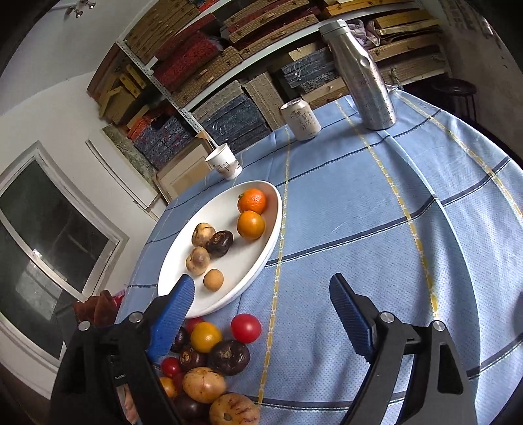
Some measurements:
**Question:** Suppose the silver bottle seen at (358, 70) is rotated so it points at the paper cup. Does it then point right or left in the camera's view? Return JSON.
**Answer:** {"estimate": "left"}

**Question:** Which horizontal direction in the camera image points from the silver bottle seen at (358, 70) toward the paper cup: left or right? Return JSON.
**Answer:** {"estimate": "left"}

